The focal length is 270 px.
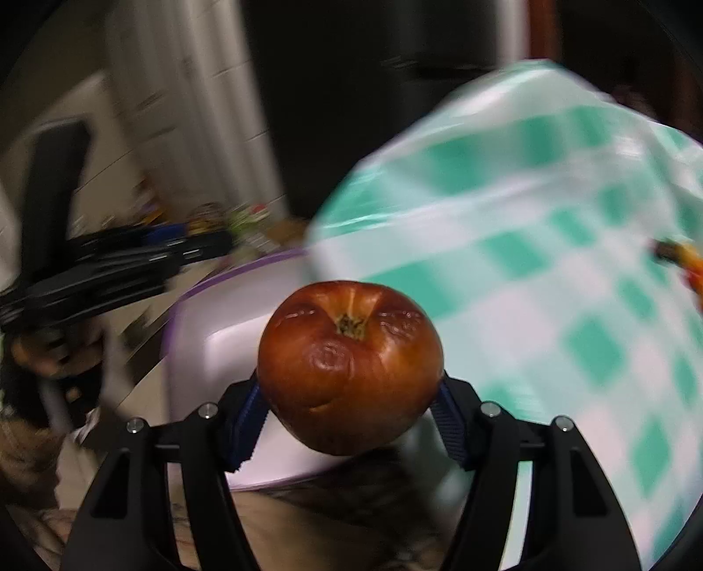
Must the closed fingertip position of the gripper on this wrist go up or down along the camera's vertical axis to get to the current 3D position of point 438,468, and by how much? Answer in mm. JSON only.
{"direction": "down", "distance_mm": 54}

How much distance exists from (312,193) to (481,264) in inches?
32.22

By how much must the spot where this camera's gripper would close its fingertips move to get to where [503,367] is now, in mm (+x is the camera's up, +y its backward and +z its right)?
(-10, -6, 88)

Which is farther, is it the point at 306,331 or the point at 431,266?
the point at 431,266

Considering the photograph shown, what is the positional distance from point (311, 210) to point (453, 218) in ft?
2.697

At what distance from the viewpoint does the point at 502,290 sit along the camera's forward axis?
0.565ft

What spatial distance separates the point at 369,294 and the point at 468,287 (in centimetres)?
11.8

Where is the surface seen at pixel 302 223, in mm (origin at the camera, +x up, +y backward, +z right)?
(263, -1061, -192)

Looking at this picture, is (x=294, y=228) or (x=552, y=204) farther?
(x=294, y=228)

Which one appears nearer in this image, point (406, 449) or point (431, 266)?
point (406, 449)

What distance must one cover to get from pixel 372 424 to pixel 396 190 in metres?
0.222

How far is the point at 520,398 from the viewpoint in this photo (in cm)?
12.1

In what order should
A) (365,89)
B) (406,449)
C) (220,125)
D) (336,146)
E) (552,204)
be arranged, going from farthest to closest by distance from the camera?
1. (220,125)
2. (336,146)
3. (365,89)
4. (552,204)
5. (406,449)

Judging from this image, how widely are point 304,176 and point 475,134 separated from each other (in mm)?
743

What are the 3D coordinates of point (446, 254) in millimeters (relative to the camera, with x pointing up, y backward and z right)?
(26, -198, 74)

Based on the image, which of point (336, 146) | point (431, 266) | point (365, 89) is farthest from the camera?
point (336, 146)

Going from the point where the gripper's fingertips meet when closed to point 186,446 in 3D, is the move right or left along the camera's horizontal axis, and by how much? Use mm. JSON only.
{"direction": "left", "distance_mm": 44}

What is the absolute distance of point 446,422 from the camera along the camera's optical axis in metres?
0.078

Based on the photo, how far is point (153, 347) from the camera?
0.994 metres

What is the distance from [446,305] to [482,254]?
0.064 m

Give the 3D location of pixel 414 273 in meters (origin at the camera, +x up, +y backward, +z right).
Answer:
(0.011, -0.188, 0.045)

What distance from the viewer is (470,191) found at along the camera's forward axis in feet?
0.806

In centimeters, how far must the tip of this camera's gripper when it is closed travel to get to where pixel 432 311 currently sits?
6.7

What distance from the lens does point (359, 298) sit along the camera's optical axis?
0.275 feet

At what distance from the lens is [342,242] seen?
0.214m

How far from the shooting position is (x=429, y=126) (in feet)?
0.744

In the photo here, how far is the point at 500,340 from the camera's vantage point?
5.78 inches
